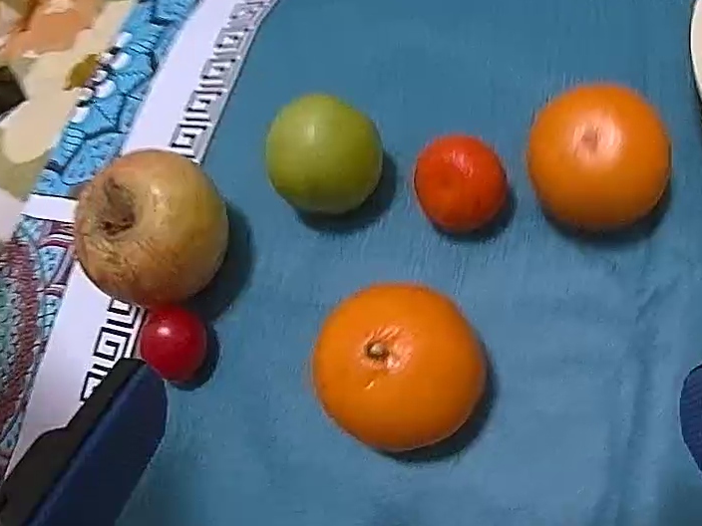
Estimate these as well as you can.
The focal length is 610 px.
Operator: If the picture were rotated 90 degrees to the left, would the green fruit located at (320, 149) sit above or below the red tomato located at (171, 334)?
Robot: Above.
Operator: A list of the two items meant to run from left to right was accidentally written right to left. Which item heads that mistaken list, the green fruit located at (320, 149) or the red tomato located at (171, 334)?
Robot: The green fruit.
